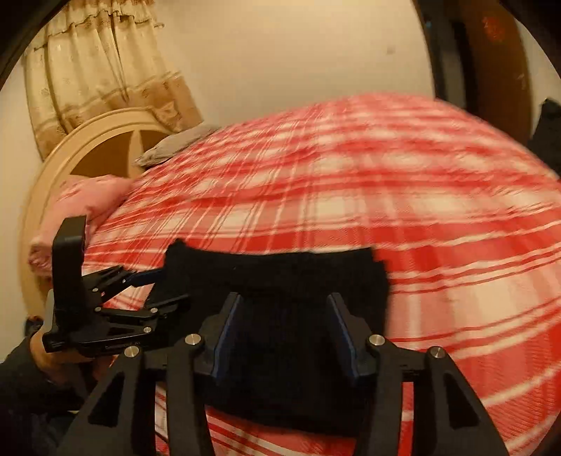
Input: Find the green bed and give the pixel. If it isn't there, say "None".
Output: None
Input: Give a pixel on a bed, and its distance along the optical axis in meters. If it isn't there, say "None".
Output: (420, 196), 0.262 meters
